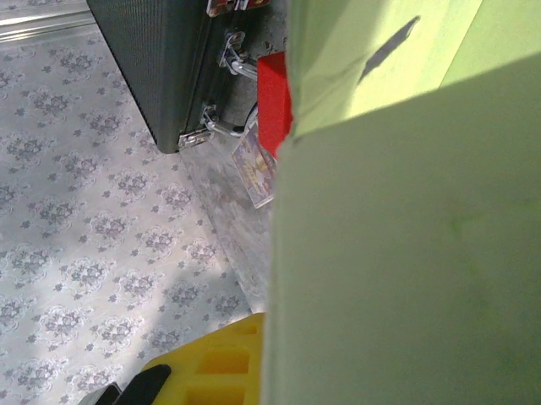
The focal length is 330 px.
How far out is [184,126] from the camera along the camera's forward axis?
0.997 ft

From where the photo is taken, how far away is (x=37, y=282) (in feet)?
1.76

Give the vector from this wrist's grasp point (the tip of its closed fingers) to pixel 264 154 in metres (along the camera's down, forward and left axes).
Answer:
(-0.072, 0.161, 0.007)

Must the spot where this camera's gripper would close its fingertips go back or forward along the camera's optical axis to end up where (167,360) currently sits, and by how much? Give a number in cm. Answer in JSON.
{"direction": "back", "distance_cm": 2.7}

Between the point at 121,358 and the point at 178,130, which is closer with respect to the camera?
the point at 178,130

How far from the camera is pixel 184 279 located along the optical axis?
630 mm

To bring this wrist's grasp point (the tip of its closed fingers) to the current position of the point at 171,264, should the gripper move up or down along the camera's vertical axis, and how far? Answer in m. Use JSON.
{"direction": "down", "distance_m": 0.081}

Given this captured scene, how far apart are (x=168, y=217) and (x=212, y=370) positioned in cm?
58.3

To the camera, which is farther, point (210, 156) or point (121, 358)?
point (121, 358)

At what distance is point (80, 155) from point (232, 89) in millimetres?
421

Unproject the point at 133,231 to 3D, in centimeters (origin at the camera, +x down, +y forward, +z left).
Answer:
(5.2, 59.9, 25.2)

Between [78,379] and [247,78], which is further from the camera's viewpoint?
[78,379]

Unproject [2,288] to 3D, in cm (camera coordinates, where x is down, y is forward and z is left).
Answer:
(13.7, 51.8, 42.6)

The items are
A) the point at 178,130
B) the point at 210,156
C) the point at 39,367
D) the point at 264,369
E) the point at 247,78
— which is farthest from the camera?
the point at 39,367

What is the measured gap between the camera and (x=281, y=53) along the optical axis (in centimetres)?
18.8

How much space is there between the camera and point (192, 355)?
6.7cm

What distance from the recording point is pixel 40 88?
21.74 inches

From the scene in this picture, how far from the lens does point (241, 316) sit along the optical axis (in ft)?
2.20

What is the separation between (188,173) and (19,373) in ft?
1.39

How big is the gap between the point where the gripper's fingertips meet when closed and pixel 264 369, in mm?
32

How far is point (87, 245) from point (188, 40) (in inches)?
19.64

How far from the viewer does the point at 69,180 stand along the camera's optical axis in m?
0.56

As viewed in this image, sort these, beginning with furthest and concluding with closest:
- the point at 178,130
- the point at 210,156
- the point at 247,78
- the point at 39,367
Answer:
the point at 39,367 > the point at 210,156 > the point at 178,130 > the point at 247,78

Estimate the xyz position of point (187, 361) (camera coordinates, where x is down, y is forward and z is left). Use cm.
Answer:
(3.2, 6.5, 1.7)

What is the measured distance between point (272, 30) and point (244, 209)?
0.24m

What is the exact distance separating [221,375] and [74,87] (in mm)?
656

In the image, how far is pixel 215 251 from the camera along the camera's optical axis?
0.66 m
